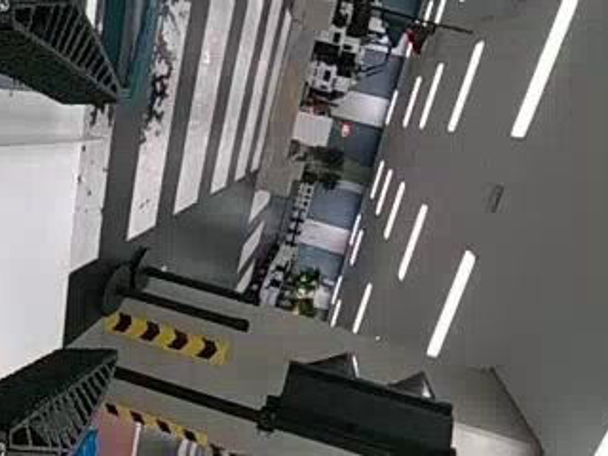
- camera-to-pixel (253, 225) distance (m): 7.5
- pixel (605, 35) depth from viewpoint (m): 3.0
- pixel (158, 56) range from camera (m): 2.3
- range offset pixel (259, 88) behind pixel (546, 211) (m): 1.9
